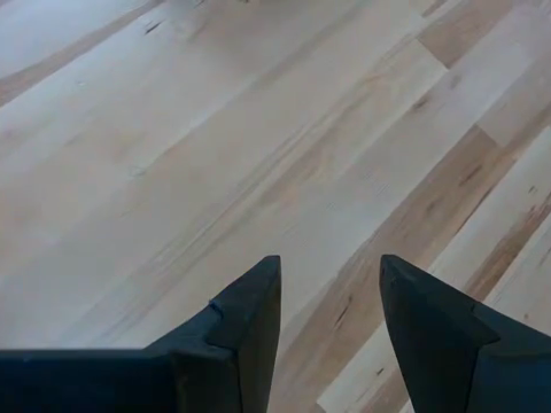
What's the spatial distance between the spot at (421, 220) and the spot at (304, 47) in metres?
~0.155 m
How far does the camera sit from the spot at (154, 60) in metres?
~0.263 m
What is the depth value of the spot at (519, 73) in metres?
~0.298 m
